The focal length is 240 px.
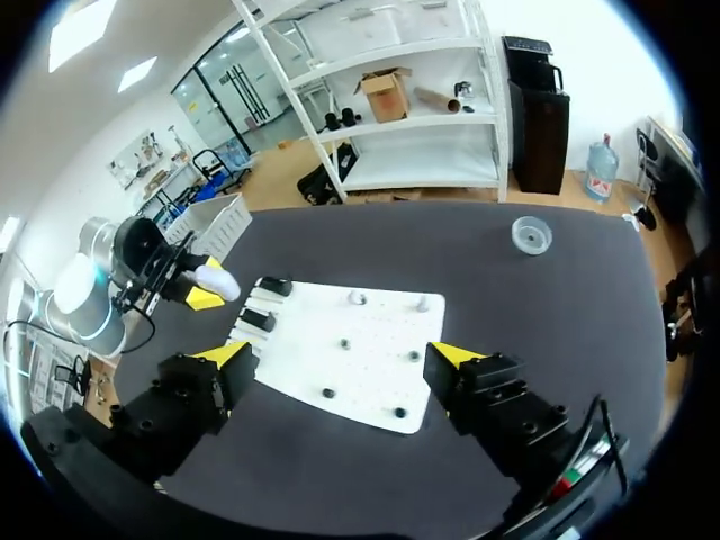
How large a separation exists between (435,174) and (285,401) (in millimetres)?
1484

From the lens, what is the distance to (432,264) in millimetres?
300

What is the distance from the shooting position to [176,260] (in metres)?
0.257

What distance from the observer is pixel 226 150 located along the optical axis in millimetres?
2846

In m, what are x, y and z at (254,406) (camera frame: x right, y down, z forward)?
(-0.120, 0.190, 0.255)

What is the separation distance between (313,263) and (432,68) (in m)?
1.535

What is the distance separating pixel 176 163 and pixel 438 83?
4.271m

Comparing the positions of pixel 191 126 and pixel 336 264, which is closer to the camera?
pixel 336 264

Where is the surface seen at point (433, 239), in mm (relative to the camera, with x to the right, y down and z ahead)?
(125, -34, 325)

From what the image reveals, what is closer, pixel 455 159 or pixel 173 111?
pixel 455 159

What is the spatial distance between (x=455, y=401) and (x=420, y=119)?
50.65 inches

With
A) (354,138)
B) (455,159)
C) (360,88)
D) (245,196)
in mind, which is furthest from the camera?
(245,196)

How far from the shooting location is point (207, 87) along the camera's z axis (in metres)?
2.674

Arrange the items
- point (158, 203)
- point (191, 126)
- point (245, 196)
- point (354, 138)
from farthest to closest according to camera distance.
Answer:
1. point (191, 126)
2. point (158, 203)
3. point (245, 196)
4. point (354, 138)

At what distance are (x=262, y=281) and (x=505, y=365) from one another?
343mm

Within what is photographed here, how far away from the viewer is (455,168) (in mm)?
1347

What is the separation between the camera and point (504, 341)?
0.668ft

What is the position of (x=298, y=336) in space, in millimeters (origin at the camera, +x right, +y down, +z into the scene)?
(-62, 97, 297)

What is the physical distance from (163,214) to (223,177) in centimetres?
118.7

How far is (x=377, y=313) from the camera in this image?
10.99 inches

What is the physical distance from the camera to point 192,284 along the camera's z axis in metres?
0.241

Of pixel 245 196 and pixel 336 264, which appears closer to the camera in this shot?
pixel 336 264

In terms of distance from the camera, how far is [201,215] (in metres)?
0.676
